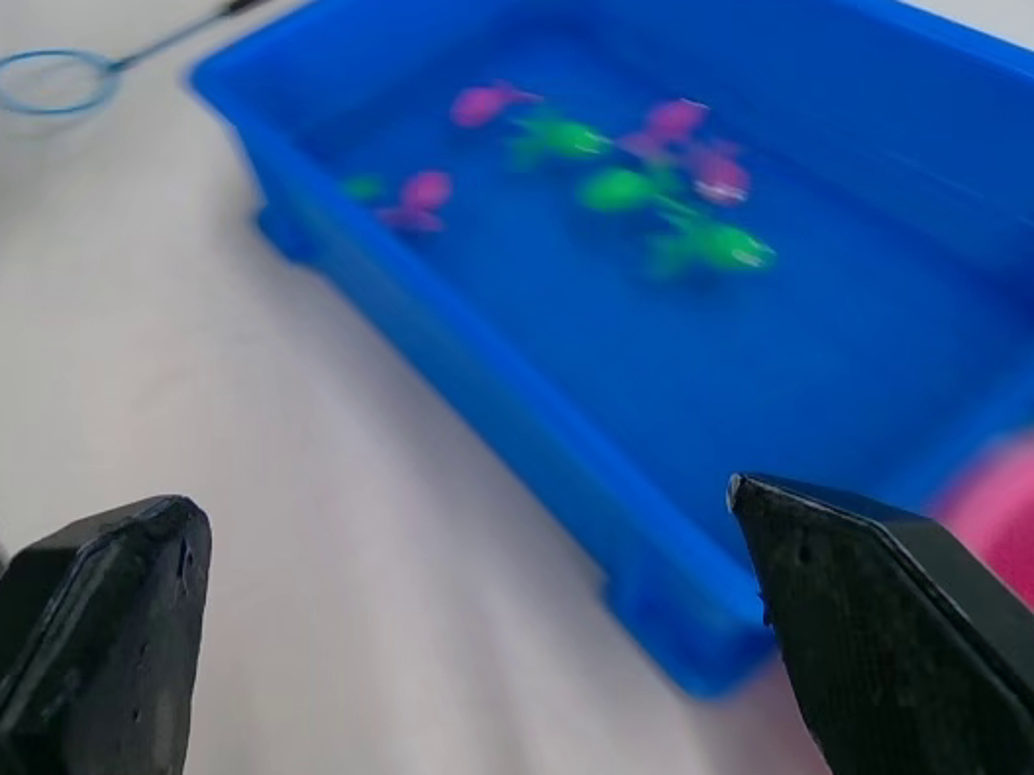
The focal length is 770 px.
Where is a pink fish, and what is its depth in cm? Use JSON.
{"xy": [481, 103], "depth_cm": 34.5}
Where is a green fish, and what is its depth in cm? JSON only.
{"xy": [556, 136], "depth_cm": 32.7}
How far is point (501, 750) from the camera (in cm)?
23.1
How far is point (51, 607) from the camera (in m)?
0.063
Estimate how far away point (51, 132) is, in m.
0.429
